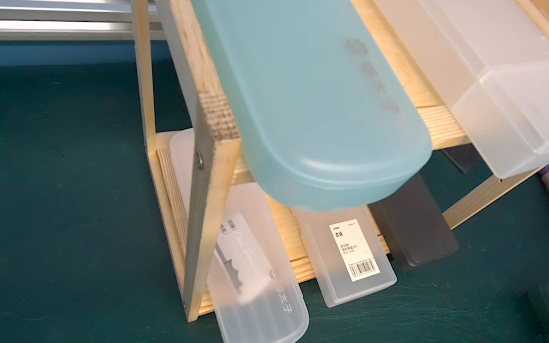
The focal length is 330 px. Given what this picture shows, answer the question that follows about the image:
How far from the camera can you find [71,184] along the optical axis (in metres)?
0.315

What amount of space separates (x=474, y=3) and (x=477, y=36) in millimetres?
27

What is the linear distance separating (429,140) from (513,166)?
54 millimetres

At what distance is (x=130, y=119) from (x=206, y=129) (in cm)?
29.6

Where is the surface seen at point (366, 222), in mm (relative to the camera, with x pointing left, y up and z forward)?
(-91, -49, 319)

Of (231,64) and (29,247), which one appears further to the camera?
(29,247)

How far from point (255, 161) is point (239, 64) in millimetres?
30

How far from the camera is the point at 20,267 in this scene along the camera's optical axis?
0.882ft

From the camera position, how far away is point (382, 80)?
12.5 cm

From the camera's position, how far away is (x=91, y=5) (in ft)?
1.041

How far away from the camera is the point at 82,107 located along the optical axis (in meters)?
0.360

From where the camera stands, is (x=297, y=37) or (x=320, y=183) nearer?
(x=320, y=183)

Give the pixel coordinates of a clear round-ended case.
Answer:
(260,301)

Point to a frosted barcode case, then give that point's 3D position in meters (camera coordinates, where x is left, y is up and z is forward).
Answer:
[351, 260], at (-0.071, -0.077, 0.293)

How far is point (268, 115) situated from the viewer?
0.102 metres

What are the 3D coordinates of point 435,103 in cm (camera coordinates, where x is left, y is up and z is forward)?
(-8.2, 3.1, 16.9)

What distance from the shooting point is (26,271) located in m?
0.269

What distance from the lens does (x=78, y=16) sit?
1.034 ft

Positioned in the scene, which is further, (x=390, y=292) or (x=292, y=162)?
(x=390, y=292)
